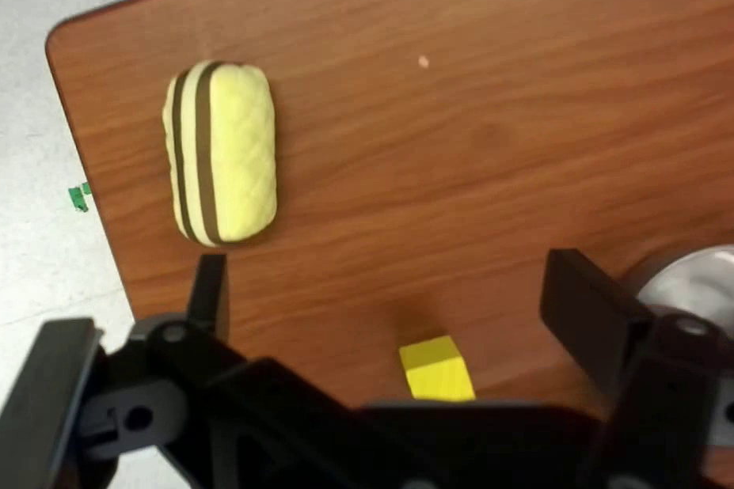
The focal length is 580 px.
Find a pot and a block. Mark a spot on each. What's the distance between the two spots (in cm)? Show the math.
Pot: pixel (715, 293), depth ≈ 30.2 cm
Block: pixel (439, 374), depth ≈ 30.9 cm
Gap across the image ≈ 14.8 cm
Depth gap = 30.9 − 30.2 = 0.7 cm
Total distance = √(gap across the image² + depth gap²) = √(14.8² + 0.7²) = 14.8 cm
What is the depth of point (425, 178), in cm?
31.7
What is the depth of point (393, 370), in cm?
33.3
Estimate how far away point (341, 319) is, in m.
0.330
